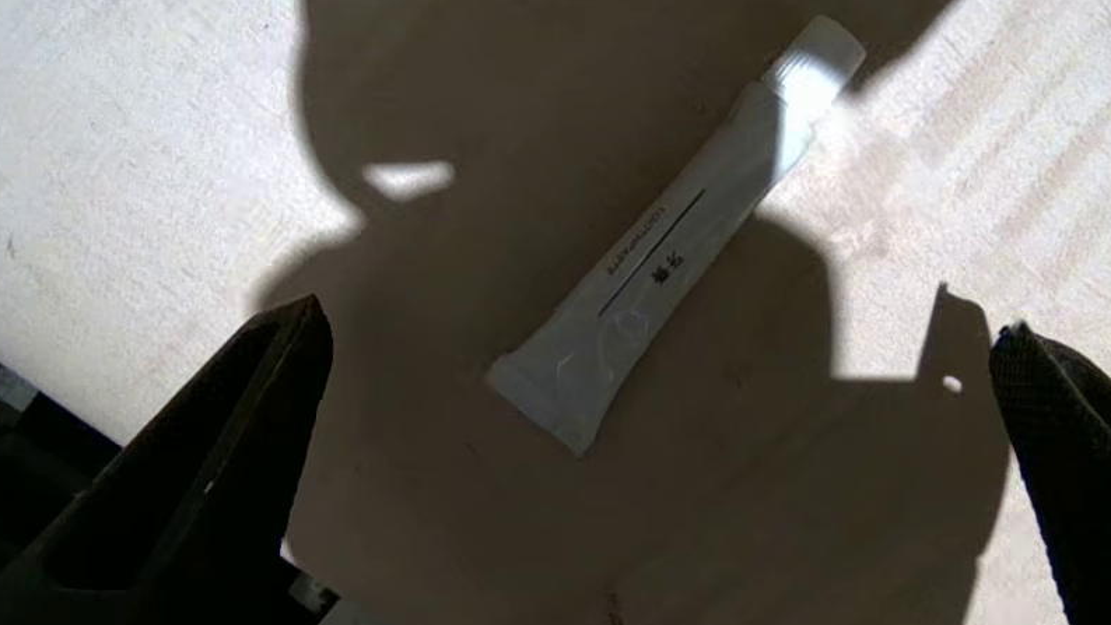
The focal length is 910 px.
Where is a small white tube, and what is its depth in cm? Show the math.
Position in the image: (563, 371)
Edge pixels: (531, 418), (829, 20)
Size in the image = √((829 - 531)² + (418 - 20)²) = 497 px
Real size ≈ 7.3 cm
Depth = focal length · real size / size in the image = 910 · 7.3 / 497 = 13.4 cm
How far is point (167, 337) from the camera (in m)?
0.141
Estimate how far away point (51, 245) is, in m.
0.136
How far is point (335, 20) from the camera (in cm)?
12.9
